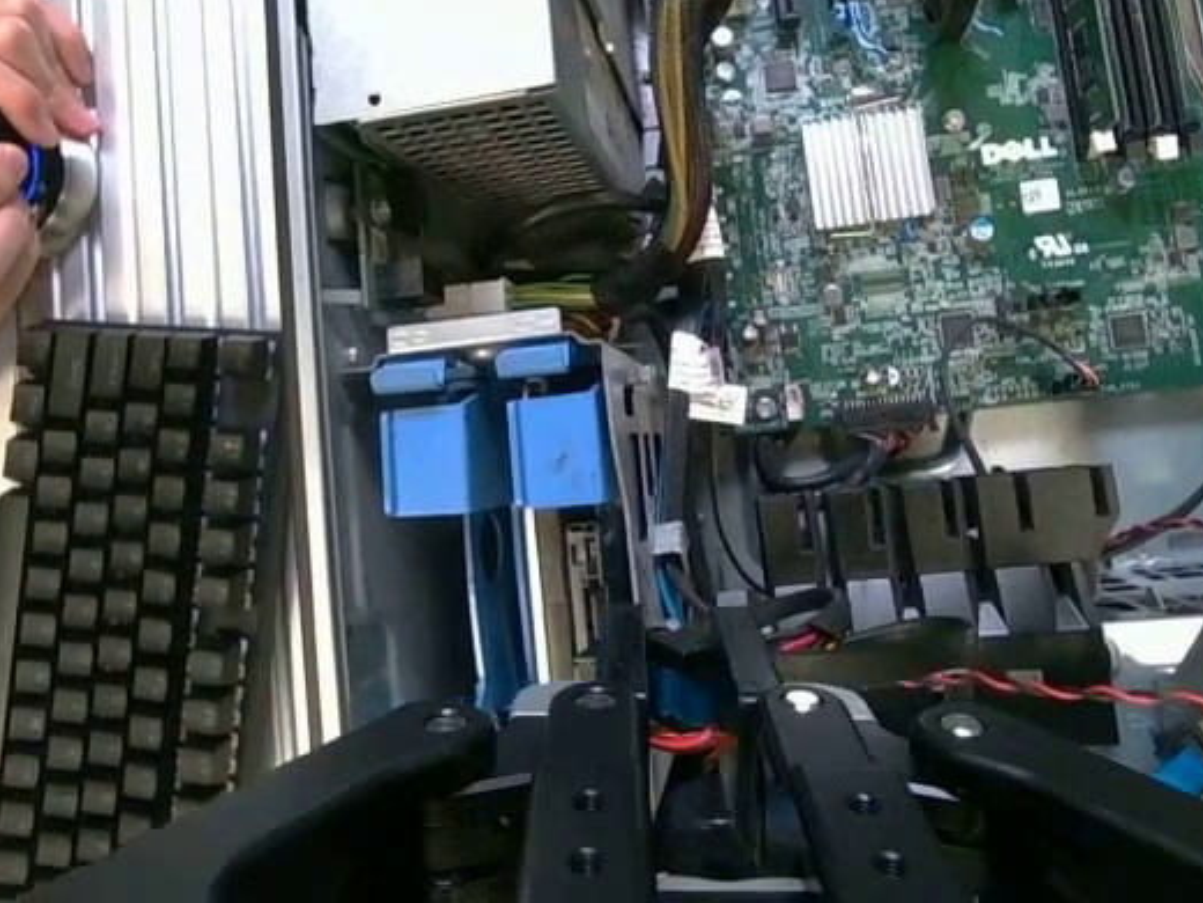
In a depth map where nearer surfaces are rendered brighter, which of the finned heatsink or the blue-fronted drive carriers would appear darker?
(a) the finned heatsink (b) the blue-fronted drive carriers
a
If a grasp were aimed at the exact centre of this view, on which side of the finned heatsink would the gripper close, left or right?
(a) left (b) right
a
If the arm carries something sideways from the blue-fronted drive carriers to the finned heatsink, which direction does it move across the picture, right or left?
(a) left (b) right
b
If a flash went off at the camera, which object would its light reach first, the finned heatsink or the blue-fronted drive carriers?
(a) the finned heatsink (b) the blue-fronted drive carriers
b
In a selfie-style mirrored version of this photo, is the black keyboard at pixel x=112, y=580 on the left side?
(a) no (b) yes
a
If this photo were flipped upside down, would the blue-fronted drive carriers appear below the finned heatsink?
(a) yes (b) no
b
